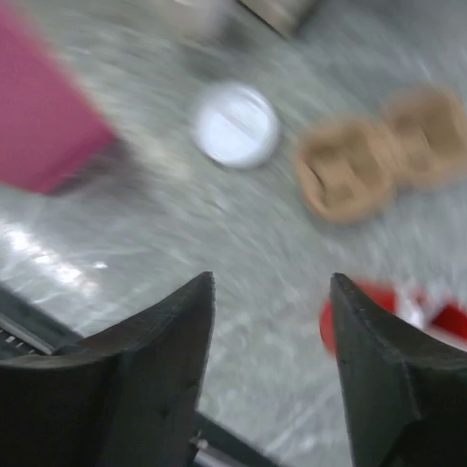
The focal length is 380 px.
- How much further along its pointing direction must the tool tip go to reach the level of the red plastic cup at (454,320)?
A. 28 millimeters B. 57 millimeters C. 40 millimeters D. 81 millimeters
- D
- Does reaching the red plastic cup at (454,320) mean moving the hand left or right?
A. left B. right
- B
